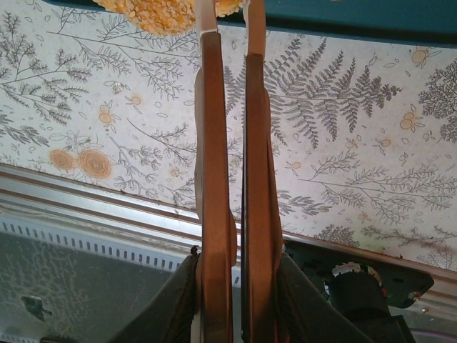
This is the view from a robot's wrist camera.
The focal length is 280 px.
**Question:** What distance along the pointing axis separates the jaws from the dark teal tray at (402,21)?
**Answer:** Still 16.9 centimeters.

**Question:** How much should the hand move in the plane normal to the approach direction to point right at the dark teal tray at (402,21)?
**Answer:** Go 12.9 centimeters to the right and 8.1 centimeters up.

